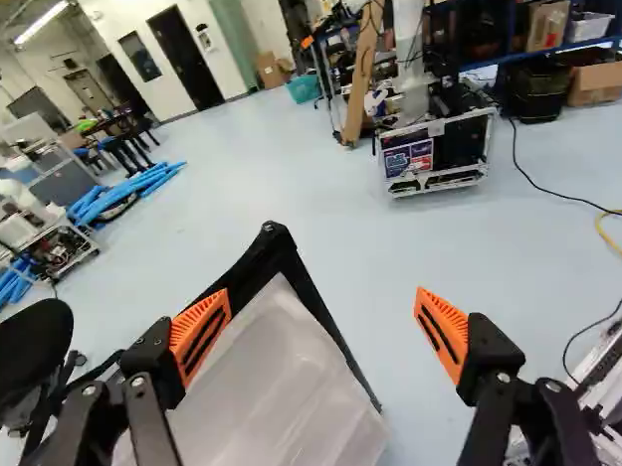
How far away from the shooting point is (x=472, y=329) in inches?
4.64

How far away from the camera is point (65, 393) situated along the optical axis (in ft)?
3.342

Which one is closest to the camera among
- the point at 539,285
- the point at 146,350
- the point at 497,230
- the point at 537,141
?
the point at 146,350

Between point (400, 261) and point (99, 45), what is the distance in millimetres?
9085

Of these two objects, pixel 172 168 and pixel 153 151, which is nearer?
pixel 172 168

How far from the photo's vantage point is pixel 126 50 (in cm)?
608.3

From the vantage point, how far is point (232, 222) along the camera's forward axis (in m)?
1.963

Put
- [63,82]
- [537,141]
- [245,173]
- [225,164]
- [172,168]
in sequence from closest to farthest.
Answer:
1. [537,141]
2. [245,173]
3. [225,164]
4. [172,168]
5. [63,82]

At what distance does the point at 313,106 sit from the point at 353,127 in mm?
1999

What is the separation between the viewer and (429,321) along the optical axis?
150mm

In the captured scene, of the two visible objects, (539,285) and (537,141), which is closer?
(539,285)

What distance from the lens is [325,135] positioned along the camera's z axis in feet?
8.926

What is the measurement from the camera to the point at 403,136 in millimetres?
1232

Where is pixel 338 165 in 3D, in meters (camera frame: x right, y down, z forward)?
(0.247, -0.588, 2.096)

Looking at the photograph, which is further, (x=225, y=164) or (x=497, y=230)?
(x=225, y=164)

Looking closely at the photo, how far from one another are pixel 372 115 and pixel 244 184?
150.5cm

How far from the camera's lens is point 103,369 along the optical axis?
1141 millimetres

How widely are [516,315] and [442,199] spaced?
2.483 feet

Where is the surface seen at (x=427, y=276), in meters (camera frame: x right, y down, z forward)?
(0.523, 0.198, 1.033)

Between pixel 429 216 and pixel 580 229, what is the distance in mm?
627

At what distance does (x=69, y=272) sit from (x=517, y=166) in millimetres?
3682

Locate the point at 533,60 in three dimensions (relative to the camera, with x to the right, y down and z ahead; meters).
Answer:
(1.619, -1.262, 1.638)

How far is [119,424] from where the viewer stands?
0.105m
